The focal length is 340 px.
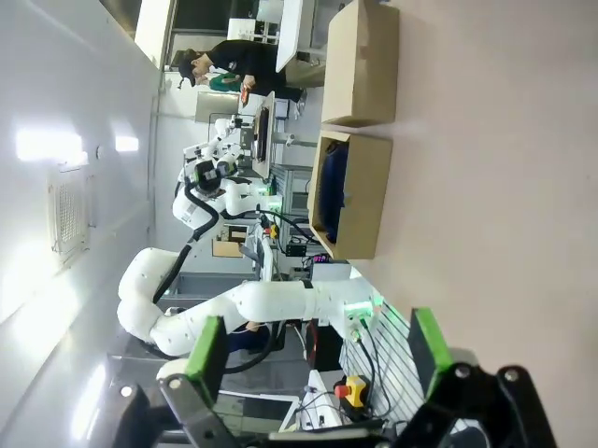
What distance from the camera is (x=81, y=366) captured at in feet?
8.787

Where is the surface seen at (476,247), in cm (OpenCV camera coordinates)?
(22.0, 2.2, 37.5)

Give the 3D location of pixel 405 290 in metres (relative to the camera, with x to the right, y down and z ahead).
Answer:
(0.177, 0.102, 0.538)

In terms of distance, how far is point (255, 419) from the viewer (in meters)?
0.993

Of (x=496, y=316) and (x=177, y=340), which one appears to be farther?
(x=177, y=340)

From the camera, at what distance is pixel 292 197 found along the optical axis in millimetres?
2549

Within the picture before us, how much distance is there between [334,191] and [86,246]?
317.1 cm

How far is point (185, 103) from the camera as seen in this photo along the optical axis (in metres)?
5.199

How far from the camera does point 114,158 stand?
141.30 inches

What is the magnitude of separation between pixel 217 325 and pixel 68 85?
320.1cm

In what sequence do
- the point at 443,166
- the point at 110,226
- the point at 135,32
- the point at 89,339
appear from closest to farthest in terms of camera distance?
the point at 443,166, the point at 89,339, the point at 110,226, the point at 135,32

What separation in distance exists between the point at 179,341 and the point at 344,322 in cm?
45.5

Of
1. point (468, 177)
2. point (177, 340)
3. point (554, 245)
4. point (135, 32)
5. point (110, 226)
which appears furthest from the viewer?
point (135, 32)

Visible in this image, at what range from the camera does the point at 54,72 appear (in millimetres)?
1987

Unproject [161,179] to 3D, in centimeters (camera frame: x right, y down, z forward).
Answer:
(-234.8, -85.4, 534.4)

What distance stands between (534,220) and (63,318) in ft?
10.588

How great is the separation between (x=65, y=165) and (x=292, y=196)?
202.8 cm

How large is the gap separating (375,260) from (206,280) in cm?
495.9

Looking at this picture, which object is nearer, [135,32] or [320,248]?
[320,248]

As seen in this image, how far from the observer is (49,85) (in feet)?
6.394

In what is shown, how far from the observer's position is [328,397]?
3.233ft

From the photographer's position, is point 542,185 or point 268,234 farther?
point 268,234

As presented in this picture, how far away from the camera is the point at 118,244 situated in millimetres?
3869
